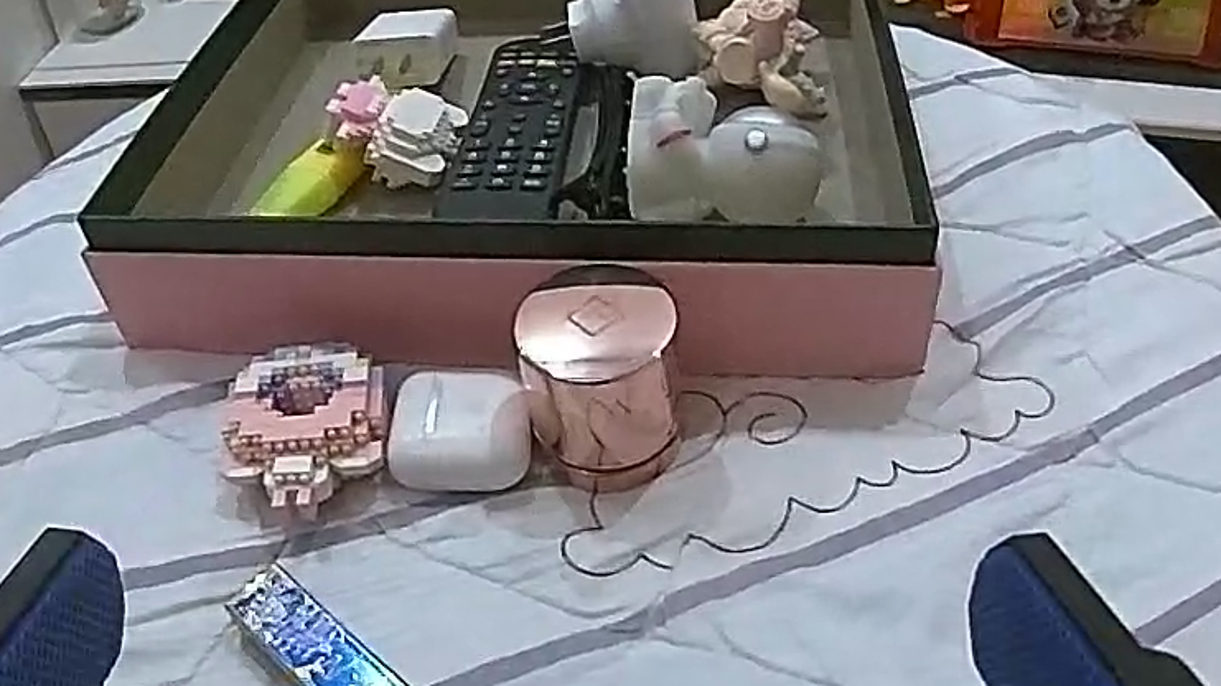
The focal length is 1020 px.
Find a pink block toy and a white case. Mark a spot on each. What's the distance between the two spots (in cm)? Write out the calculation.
Pink block toy: at (302, 418), depth: about 29.6 cm
White case: at (458, 432), depth: about 29.5 cm
Offset across the image: about 4.7 cm
Depth offset = 29.6 - 29.5 = 0.1 cm
Straight-line distance = sqrt(offset across the image^2 + depth offset^2) = sqrt(4.7^2 + 0.1^2) = 4.7 cm
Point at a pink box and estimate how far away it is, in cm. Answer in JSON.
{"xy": [511, 182], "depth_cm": 37.3}
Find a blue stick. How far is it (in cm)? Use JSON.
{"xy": [355, 683], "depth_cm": 23.9}
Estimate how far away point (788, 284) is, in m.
0.29
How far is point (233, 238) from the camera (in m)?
0.32
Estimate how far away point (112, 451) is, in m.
0.32
